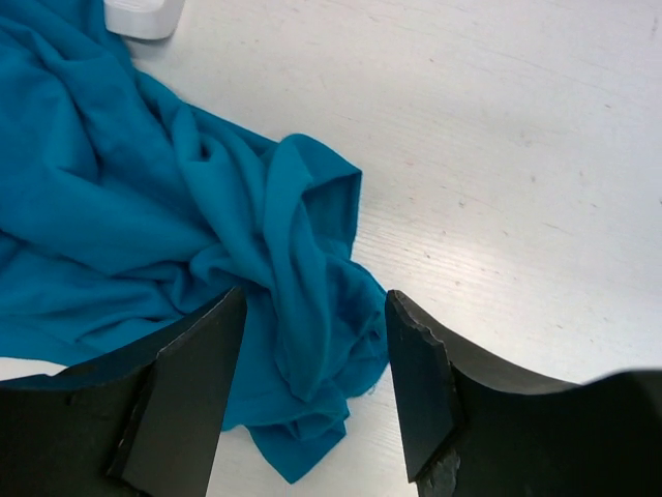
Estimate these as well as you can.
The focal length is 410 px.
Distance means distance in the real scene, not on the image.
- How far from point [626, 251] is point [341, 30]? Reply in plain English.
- Estimated: 225mm.
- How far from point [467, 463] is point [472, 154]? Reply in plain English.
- Estimated: 214mm.
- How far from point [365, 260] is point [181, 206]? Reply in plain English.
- Estimated: 108mm.
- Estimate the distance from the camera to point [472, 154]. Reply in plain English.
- 251mm from the camera.
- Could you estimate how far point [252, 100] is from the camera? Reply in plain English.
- Approximately 250mm.
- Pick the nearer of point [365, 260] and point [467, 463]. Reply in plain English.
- Point [467, 463], I think.
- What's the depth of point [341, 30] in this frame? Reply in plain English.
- The camera is 255mm from point [341, 30].
